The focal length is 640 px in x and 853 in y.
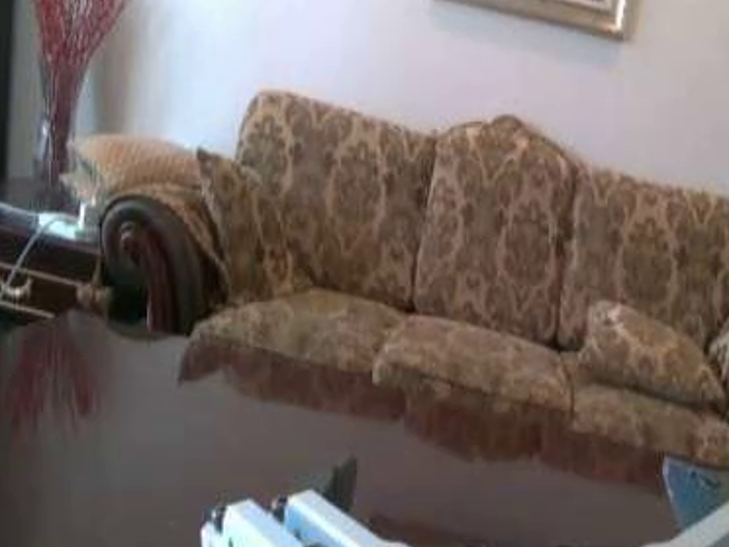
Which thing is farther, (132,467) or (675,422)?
(675,422)

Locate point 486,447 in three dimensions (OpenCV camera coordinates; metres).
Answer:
(0.237, 0.252, 1.209)

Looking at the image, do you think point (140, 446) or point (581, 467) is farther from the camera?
point (581, 467)

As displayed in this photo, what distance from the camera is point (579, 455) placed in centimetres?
123.2

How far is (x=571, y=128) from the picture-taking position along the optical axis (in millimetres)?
2497

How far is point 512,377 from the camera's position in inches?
68.88

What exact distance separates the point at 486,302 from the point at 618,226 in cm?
52.2

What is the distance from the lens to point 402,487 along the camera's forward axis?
102.5 cm

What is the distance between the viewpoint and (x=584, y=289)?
2.21m

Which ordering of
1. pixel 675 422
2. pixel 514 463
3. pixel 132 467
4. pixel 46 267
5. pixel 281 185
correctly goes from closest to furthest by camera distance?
pixel 132 467, pixel 514 463, pixel 675 422, pixel 46 267, pixel 281 185

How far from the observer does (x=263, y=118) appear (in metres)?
2.48

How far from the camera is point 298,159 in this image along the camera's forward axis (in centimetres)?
244.5

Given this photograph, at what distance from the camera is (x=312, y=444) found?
1128 millimetres

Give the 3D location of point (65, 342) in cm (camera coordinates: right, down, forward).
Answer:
(-58.3, 10.1, 138.0)

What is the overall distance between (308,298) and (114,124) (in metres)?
1.27

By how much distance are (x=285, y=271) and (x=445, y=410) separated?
3.193ft

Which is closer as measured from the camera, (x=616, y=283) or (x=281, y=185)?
(x=616, y=283)

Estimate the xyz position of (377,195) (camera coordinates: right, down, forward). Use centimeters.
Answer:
(5.5, -22.0, 239.3)

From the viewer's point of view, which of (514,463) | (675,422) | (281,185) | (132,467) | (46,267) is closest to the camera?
(132,467)

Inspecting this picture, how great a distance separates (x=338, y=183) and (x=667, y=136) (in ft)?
4.33

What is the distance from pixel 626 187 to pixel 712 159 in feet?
1.55

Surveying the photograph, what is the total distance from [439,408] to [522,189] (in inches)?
43.44

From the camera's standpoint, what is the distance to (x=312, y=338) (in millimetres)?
1865
